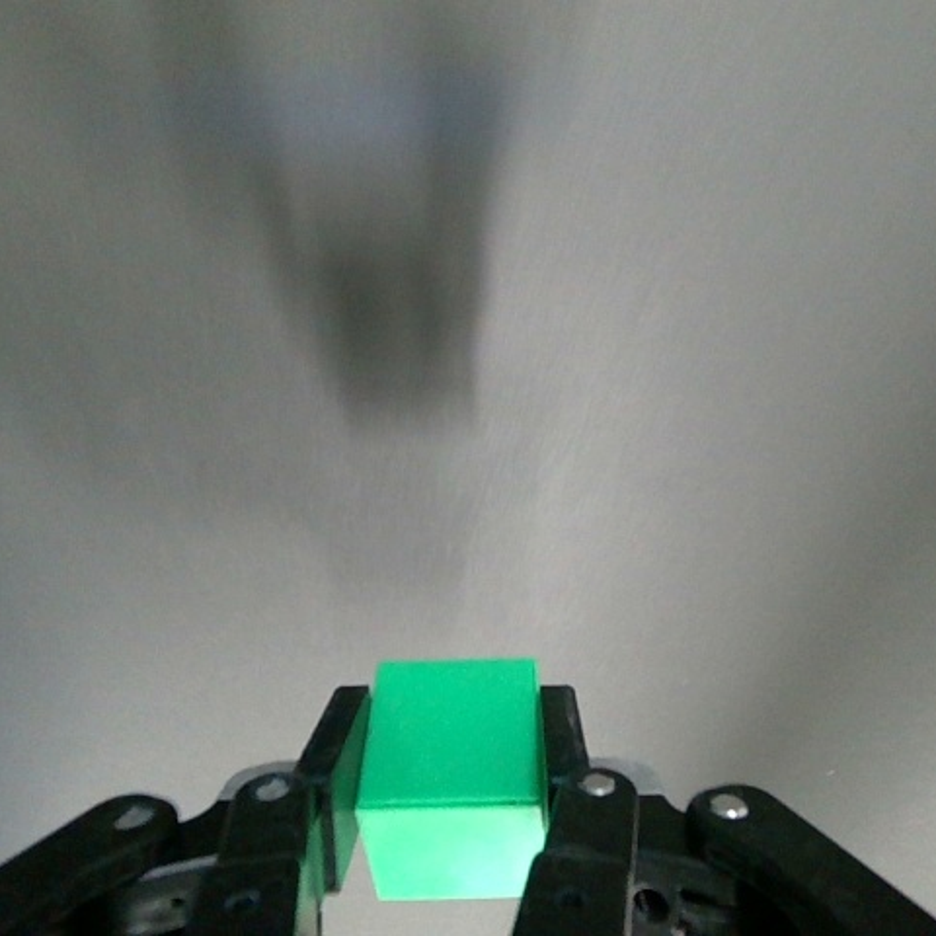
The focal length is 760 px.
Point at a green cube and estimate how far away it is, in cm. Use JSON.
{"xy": [449, 779], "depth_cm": 13.6}
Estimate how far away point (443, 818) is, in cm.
13.4
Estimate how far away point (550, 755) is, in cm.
13.1
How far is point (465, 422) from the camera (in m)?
0.22
